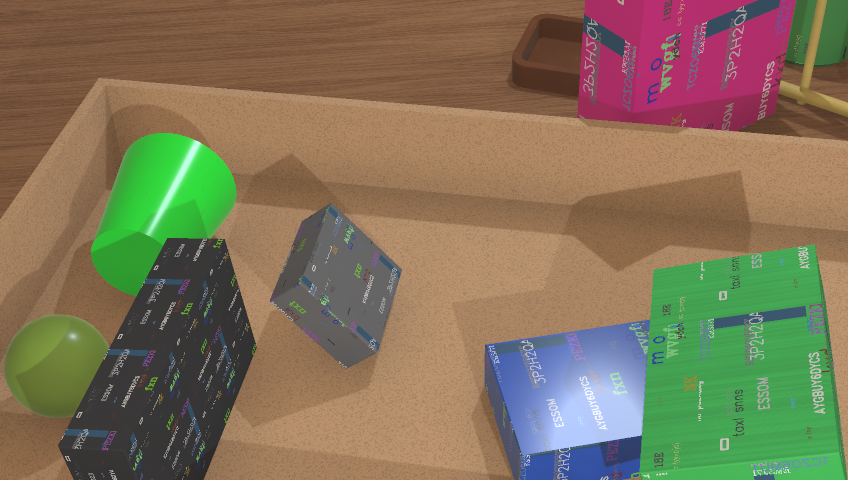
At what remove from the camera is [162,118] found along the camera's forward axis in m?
0.952

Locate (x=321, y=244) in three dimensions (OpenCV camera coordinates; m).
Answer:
(-0.065, 0.003, 0.798)

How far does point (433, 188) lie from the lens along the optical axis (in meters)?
0.947

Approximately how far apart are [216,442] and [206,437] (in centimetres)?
1.6

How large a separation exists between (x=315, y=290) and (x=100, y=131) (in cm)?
26.7

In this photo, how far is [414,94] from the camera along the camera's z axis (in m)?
1.057

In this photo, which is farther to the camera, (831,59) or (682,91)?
(831,59)

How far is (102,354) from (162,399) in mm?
100

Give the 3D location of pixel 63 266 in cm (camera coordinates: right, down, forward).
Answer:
(-25.7, 1.9, 89.3)

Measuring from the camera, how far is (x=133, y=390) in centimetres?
66.9

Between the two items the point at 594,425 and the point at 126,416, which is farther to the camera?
the point at 594,425

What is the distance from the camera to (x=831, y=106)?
3.326 feet

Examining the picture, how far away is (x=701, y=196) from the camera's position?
0.907m

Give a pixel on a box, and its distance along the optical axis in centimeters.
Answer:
[337,286], 79.2 centimeters

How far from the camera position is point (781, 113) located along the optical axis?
1023 mm

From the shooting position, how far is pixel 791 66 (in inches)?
42.41

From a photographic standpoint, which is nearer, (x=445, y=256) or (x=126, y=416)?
(x=126, y=416)

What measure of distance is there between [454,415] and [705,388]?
178 mm
